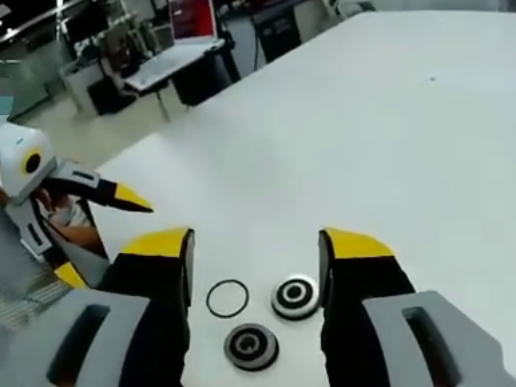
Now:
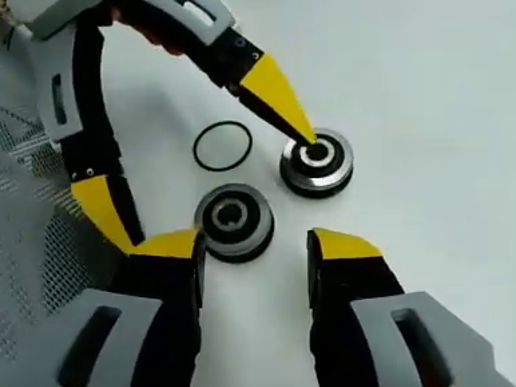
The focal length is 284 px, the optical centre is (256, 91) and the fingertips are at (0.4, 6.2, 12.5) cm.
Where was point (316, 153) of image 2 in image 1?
[293, 293]
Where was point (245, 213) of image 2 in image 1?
[257, 341]
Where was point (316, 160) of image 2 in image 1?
[294, 297]
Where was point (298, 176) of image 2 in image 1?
[286, 309]
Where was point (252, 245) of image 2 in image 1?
[265, 359]
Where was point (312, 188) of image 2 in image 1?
[297, 313]
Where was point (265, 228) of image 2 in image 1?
[272, 347]
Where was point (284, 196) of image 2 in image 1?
[280, 323]
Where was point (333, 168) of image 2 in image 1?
[308, 299]
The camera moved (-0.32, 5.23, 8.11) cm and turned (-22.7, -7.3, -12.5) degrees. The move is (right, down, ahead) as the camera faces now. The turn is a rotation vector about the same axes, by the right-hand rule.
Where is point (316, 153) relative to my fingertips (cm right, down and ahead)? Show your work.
In image 1: (293, 293)
Lens distortion: too large to triangulate
Estimated depth ≈ 15.9 cm
Right of the camera ≈ 3.5 cm
Down from the camera ≈ 3.6 cm
From the fingertips = (right, down, depth) - fingertips = (3.5, 3.6, 15.9) - (0.4, 6.2, 12.5) = (3.1, -2.6, 3.4) cm
If I closed now, would that point be between the fingertips? no
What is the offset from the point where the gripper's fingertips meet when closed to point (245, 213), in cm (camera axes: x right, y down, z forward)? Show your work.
In image 1: (257, 341)
Lens distortion: too large to triangulate
Estimated depth ≈ 13.8 cm
Right of the camera ≈ -0.6 cm
Down from the camera ≈ 6.3 cm
From the fingertips = (right, down, depth) - fingertips = (-0.6, 6.3, 13.8) - (0.4, 6.2, 12.5) = (-1.0, 0.1, 1.3) cm
If I closed now, would that point be between the fingertips? maybe
